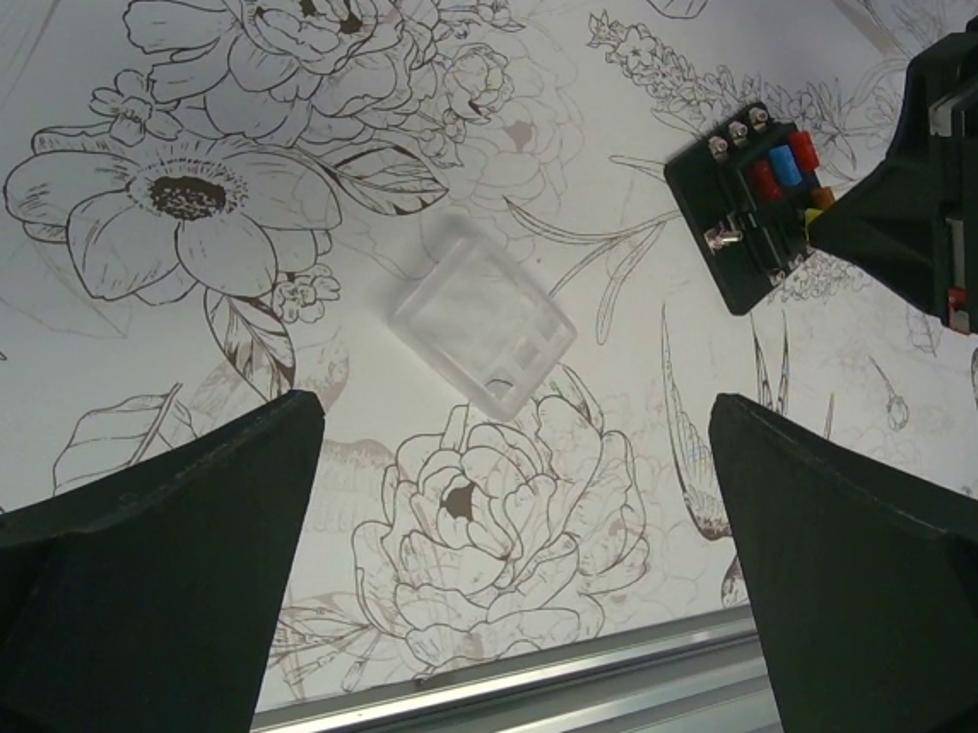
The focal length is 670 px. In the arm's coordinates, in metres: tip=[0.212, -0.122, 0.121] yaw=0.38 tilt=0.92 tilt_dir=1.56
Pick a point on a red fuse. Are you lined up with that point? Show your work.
Red fuse: pixel (801, 142)
Spot straight below the gripper: (367, 360)
Gap right in the picture ≈ 0.200 m
Gap up in the picture ≈ 0.096 m
Picture right, in the arm's axes = (cos(yaw), sin(yaw)) = (cos(0.38), sin(0.38)) = (0.929, 0.371)
Picture up, in the arm's axes = (-sin(yaw), cos(yaw)) = (-0.371, 0.929)
Move = gap right * picture right + gap up * picture up = 0.200 * (0.929, 0.371) + 0.096 * (-0.371, 0.929) = (0.150, 0.163) m
Target = tip + move = (0.212, -0.122) + (0.150, 0.163) = (0.362, 0.041) m
Length of the move = sqrt(0.150^2 + 0.163^2) = 0.222 m
Lined up (within 0.02 m)? 0.222 >= 0.02, so no
